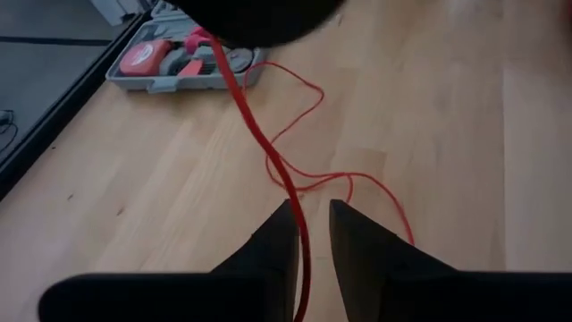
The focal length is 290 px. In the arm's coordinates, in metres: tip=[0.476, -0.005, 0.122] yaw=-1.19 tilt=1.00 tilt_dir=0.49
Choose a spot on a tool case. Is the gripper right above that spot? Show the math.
Tool case: at (172, 25)
Going straight down, the gripper lands at: (331, 289)
Error right in the picture ≈ -0.187 m
Error up in the picture ≈ 0.345 m
Picture right, in the arm's axes = (cos(yaw), sin(yaw)) = (cos(-1.19), sin(-1.19)) = (0.372, -0.928)
Picture up, in the arm's axes = (-sin(yaw), cos(yaw)) = (0.928, 0.372)
Move = error right · picture right + error up · picture up = -0.187 · (0.372, -0.928) + 0.345 · (0.928, 0.372) = (0.251, 0.302) m
Goal = tip + move = (0.476, -0.005) + (0.251, 0.302) = (0.727, 0.297) m
Distance to move = √(0.251² + 0.302²) = 0.393 m
Lined up (within 0.02 m)? 0.393 ≥ 0.02, so no
